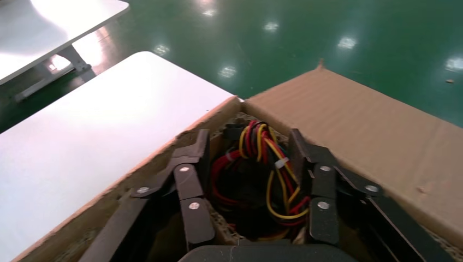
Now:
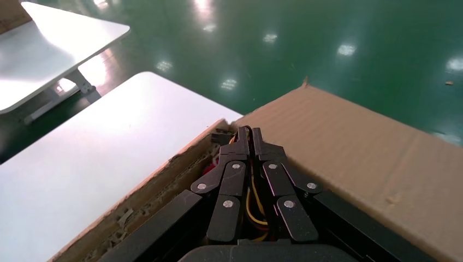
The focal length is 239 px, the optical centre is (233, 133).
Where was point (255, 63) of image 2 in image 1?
[256, 50]
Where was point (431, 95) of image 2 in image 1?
[430, 93]
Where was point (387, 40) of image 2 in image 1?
[390, 35]
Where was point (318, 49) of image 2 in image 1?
[320, 40]
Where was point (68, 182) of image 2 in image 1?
[61, 161]
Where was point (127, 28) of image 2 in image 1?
[126, 4]
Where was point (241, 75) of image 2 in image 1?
[240, 62]
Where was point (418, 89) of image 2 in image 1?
[417, 86]
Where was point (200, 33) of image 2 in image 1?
[200, 17]
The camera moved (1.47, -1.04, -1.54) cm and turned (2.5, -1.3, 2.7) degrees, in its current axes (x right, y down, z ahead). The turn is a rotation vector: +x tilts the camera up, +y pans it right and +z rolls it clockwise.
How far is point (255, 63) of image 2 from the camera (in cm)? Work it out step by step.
In image 1: (256, 50)
Lens distortion: small
Corrected for the turn = (256, 50) rotated by (-2.5, 1.3, -2.7) degrees = (257, 60)
Parallax in y = 60 - 63 = -3 px, too small to triangulate
Depth ≈ 190.6 cm
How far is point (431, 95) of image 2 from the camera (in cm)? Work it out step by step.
In image 1: (430, 93)
Lens distortion: small
Corrected for the turn = (430, 93) rotated by (-2.5, 1.3, -2.7) degrees = (436, 94)
Parallax in x = 436 - 431 = 5 px, too small to triangulate
Depth ≈ 143.3 cm
